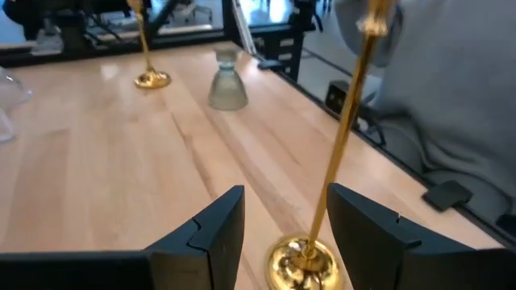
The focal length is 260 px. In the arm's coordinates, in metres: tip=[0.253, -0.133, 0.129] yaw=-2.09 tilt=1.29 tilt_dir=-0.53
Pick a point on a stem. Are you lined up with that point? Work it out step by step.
Stem: at (343, 138)
Spot straight below the gripper: below the picture
Offset right in the picture ≈ 0.029 m
Offset up in the picture ≈ 0.027 m
Picture right, in the arm's axes = (cos(yaw), sin(yaw)) = (cos(-2.09), sin(-2.09)) = (-0.496, -0.868)
Picture up, in the arm's axes = (-sin(yaw), cos(yaw)) = (0.868, -0.496)
Move = offset right × picture right + offset up × picture up = 0.029 × (-0.496, -0.868) + 0.027 × (0.868, -0.496) = (0.009, -0.039) m
Goal = tip + move = (0.253, -0.133) + (0.009, -0.039) = (0.262, -0.172) m
Distance to move = √(0.009² + (-0.039)²) = 0.040 m
Lined up (within 0.02 m)? 0.040 ≥ 0.02, so no
